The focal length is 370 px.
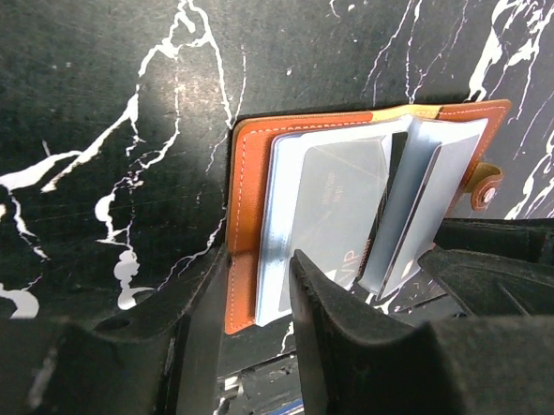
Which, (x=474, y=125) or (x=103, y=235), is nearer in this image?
(x=103, y=235)

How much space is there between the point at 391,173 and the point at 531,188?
20.7 cm

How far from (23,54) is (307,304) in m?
0.09

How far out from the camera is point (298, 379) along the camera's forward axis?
26.5cm

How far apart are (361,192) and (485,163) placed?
4.05 inches

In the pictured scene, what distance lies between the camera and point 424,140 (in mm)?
157

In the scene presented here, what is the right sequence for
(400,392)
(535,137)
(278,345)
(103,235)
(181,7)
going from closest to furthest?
(400,392), (181,7), (103,235), (278,345), (535,137)

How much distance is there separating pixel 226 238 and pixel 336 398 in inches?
3.55

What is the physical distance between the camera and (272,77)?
119mm

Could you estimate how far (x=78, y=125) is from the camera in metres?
0.09

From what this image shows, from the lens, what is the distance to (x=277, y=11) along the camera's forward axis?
0.11m

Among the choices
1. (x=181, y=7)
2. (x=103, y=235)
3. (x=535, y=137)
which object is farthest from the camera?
(x=535, y=137)

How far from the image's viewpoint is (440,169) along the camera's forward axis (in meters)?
0.17

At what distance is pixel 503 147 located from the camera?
0.782 ft

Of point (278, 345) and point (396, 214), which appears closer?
point (396, 214)

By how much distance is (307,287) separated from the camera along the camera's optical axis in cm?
10.1

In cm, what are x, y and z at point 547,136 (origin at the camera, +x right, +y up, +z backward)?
(19.2, 5.0, -26.6)

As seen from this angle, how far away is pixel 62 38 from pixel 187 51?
31 millimetres

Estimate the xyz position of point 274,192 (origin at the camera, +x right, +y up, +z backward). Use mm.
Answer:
(-1, 5, -135)

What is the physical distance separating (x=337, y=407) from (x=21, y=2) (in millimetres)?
103

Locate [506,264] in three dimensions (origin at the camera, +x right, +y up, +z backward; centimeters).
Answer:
(10.9, -2.7, -17.8)

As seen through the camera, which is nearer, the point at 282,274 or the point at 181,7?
the point at 181,7

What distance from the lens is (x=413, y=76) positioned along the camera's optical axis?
6.13 inches
